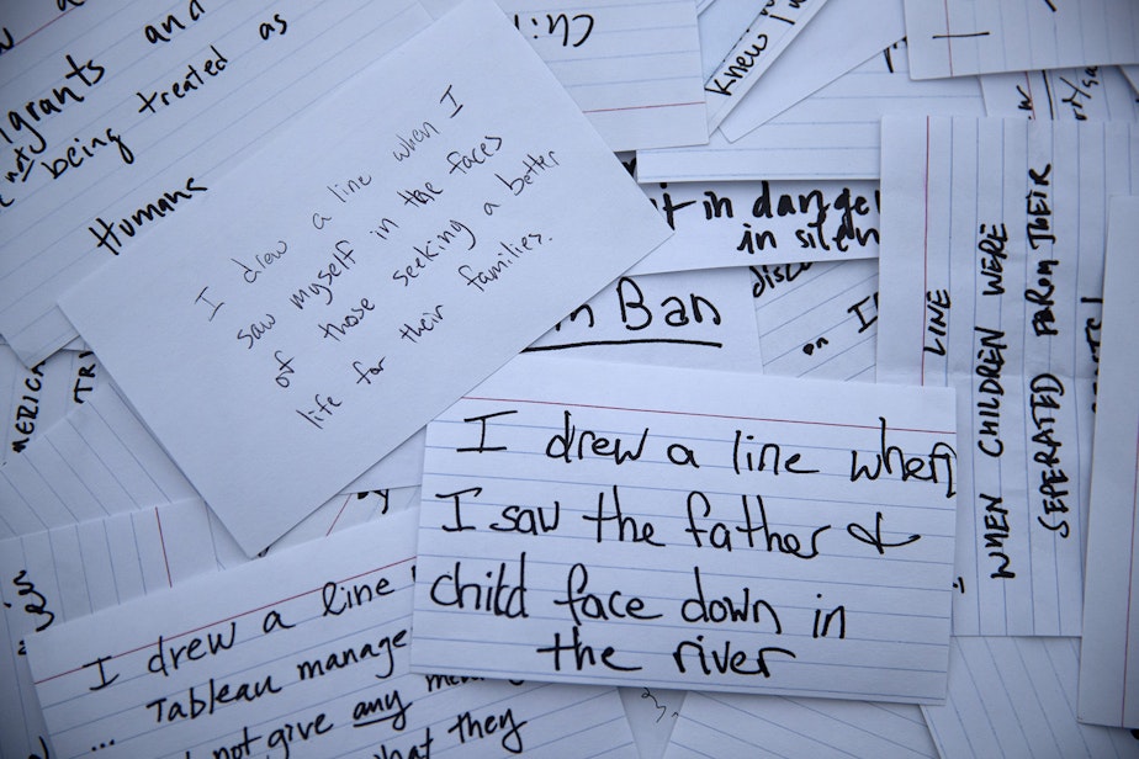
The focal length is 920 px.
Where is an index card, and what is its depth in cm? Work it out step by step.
Location: (689, 534)
Edges: (423, 523), (952, 541)
Size in pixels = sqrt((952 - 423)^2 + (541 - 523)^2) = 529 px
Actual size ≈ 12.6 cm
Depth = focal length * actual size / size in pixels = 920 * 12.6 / 529 = 21.9 cm
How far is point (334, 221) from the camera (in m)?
0.22
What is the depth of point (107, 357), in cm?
21.4
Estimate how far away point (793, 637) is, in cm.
21.9
